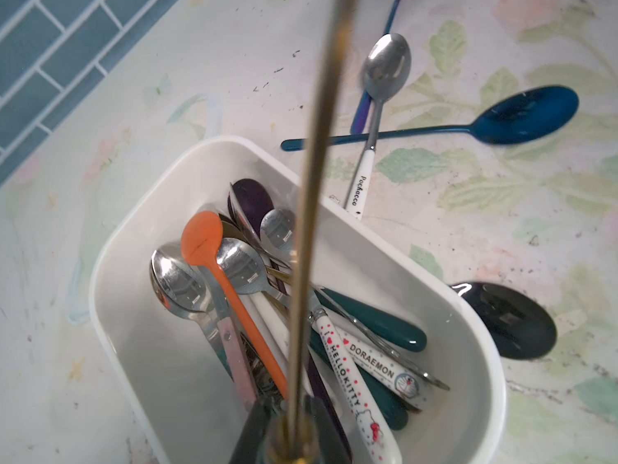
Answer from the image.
Give me the difference in range between the spot at (x=220, y=10) and the white storage box near (x=139, y=220), the first being farther.
a) 11 cm
b) 16 cm
b) 16 cm
Seen from the camera, which is farther off, the spot at (x=155, y=40) or the spot at (x=120, y=428)?
a) the spot at (x=120, y=428)
b) the spot at (x=155, y=40)
b) the spot at (x=155, y=40)
For this image, determine the depth of the spot at (x=271, y=188).
a) 33 cm
b) 22 cm
b) 22 cm
How far is the spot at (x=12, y=11) from me, looking through this camera?
a) 33 cm
b) 47 cm
a) 33 cm
Distance from the white storage box near (x=139, y=220) to the spot at (x=155, y=40)?
a) 32 cm
b) 15 cm
a) 32 cm
Find which of the spot at (x=560, y=127) and the spot at (x=1, y=206) lies farther from the camera.
a) the spot at (x=1, y=206)
b) the spot at (x=560, y=127)
a) the spot at (x=1, y=206)
